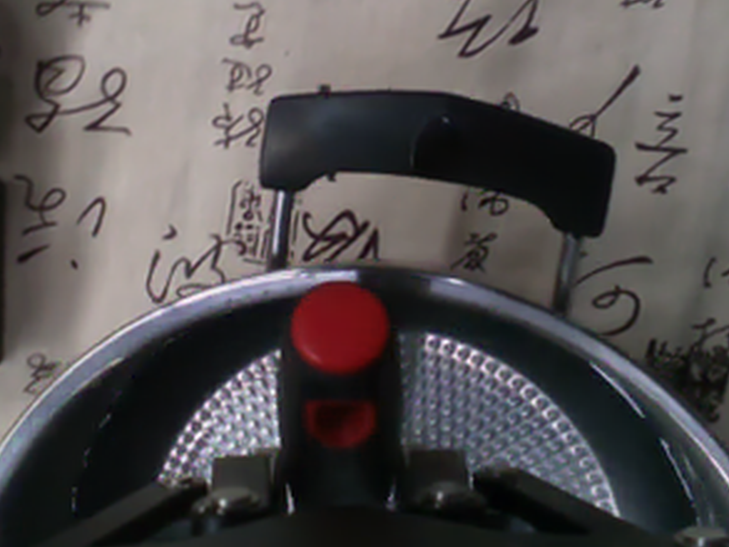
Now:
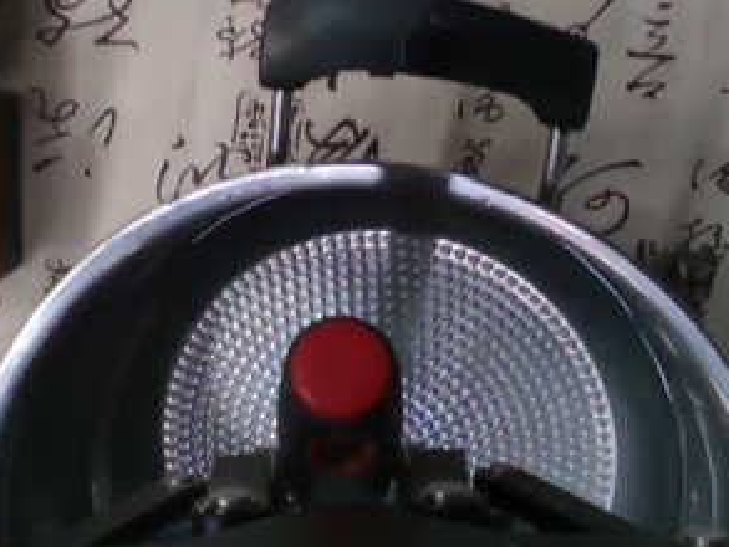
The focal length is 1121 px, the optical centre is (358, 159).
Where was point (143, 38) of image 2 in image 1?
[135, 124]
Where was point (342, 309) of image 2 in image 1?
hidden
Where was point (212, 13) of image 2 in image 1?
[208, 99]
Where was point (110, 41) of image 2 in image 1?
[102, 127]
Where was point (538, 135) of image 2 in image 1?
[548, 234]
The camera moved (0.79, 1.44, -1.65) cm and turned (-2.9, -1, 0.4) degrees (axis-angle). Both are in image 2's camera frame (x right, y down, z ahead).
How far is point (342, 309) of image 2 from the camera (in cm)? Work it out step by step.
In image 1: hidden, so can't triangulate
Depth by eye ≈ 46.5 cm
